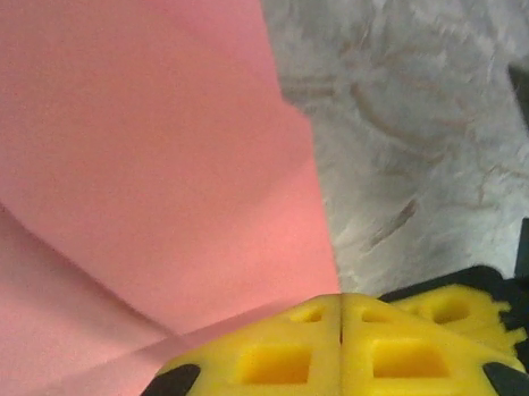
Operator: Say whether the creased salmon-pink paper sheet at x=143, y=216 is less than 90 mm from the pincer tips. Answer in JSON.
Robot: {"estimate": true}
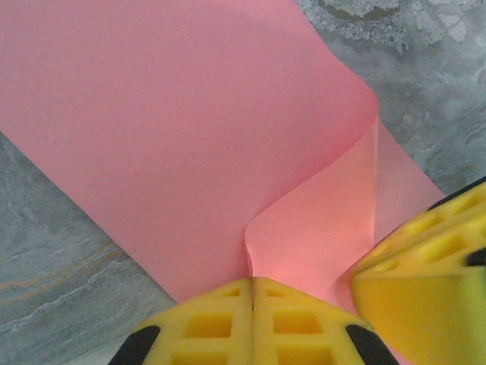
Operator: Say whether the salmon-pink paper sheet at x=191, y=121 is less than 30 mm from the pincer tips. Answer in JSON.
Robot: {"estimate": false}
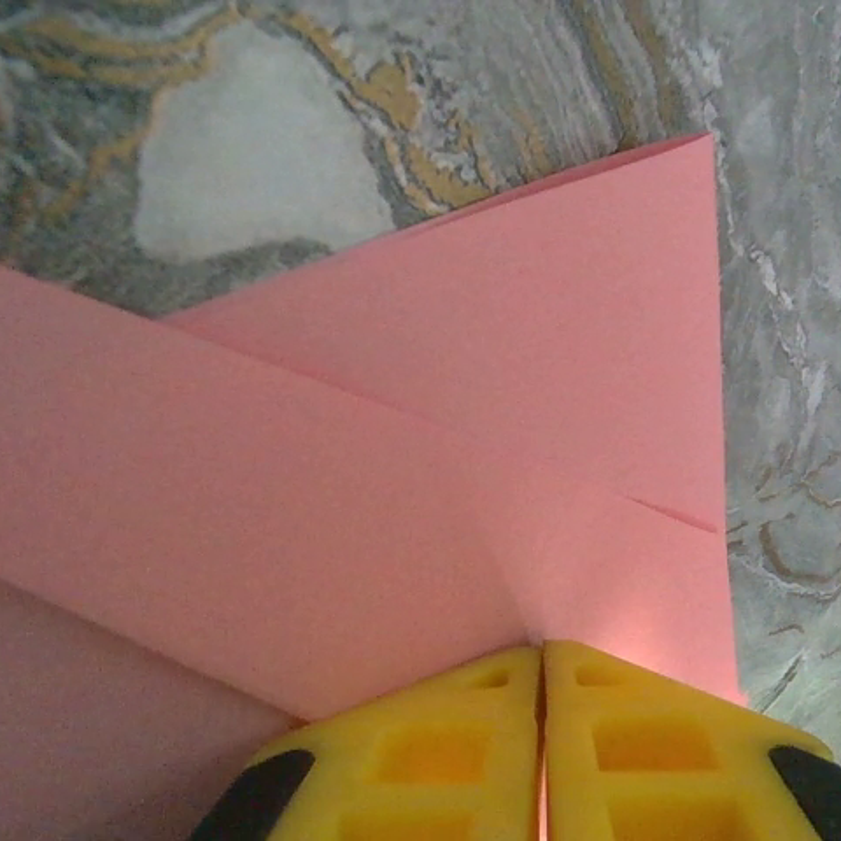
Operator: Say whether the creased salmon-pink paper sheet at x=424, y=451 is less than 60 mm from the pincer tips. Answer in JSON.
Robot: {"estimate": true}
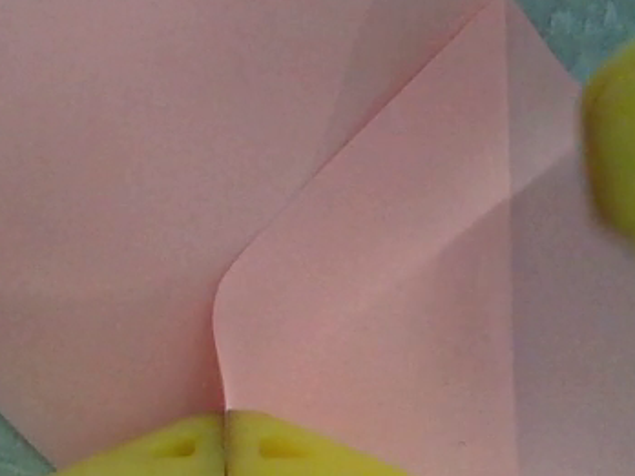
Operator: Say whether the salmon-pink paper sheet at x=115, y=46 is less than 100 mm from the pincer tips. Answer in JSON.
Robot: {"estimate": true}
